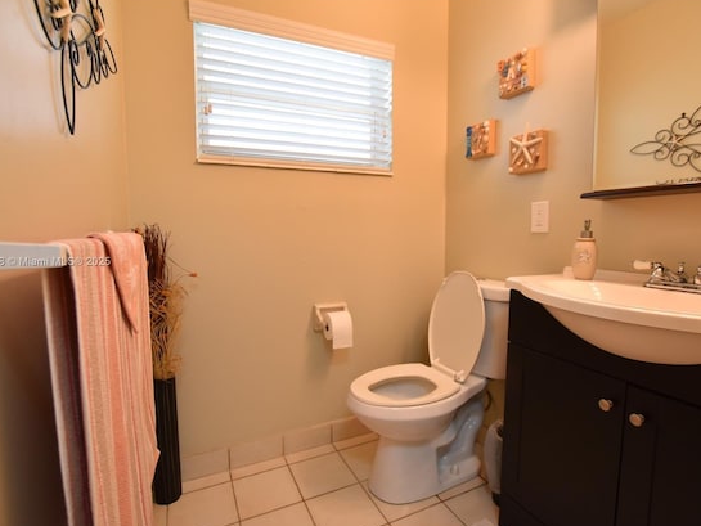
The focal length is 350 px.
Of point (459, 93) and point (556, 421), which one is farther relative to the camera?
point (459, 93)

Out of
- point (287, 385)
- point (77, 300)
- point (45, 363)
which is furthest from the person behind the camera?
point (287, 385)

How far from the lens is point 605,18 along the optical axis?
119 centimetres

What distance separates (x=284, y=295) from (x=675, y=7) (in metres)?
1.74

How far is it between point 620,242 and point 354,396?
1128 millimetres

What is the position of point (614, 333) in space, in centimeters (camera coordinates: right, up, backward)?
(61, -16, -80)

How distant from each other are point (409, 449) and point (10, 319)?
1.37m

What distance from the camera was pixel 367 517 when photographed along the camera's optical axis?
4.47ft

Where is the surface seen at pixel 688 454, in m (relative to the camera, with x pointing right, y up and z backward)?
(0.74, -0.42, -0.75)

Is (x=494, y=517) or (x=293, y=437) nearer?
(x=494, y=517)

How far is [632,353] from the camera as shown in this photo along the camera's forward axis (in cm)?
80

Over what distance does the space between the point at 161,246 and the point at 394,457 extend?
4.27ft

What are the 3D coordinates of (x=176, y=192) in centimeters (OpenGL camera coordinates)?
(-74, 30, -150)

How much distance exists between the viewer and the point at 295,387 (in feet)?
5.77

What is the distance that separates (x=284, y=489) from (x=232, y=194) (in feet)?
4.32

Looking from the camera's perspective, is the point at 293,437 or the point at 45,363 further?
the point at 293,437

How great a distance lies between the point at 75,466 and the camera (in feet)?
1.79

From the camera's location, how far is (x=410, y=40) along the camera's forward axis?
184cm

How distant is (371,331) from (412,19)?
1668mm

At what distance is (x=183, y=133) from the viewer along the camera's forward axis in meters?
1.50

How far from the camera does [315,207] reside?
67.6 inches

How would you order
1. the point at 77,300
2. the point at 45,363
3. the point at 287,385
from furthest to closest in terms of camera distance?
1. the point at 287,385
2. the point at 45,363
3. the point at 77,300

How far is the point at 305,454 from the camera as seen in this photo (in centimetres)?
176
